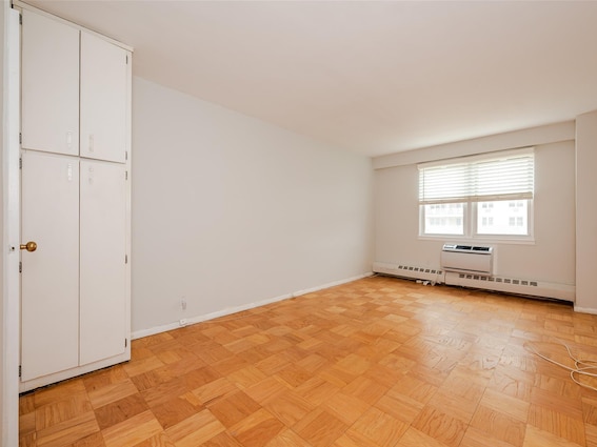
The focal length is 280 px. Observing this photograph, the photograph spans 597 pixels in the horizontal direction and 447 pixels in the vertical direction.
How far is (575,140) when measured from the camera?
3.63 metres

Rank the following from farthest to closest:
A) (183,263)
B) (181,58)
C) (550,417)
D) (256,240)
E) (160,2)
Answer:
(256,240) → (183,263) → (181,58) → (160,2) → (550,417)

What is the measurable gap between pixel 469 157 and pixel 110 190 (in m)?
5.15

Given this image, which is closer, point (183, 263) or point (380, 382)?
point (380, 382)

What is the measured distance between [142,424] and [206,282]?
1785mm

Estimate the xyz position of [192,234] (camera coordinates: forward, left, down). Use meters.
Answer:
(3.25, 1.20, 0.12)

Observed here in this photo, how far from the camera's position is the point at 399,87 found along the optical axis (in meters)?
2.92

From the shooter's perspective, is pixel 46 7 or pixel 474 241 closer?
pixel 46 7

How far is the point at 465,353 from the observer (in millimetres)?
2404

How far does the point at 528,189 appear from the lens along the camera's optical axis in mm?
4179

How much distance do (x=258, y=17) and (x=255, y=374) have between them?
104 inches

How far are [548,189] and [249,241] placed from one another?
14.7 feet

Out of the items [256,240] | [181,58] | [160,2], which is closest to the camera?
[160,2]

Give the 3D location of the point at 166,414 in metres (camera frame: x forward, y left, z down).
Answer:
(1.73, 0.79, 1.16)

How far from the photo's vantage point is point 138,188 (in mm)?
2870

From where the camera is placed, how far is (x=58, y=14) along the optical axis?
2070mm

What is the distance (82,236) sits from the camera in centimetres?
218

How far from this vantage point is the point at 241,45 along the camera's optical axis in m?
2.32

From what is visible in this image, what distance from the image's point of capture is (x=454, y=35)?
2072 millimetres

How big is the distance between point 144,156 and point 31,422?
220cm

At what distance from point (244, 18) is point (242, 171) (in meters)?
1.91

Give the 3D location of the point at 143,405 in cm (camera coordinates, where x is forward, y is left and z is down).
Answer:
(182, 98, 116)
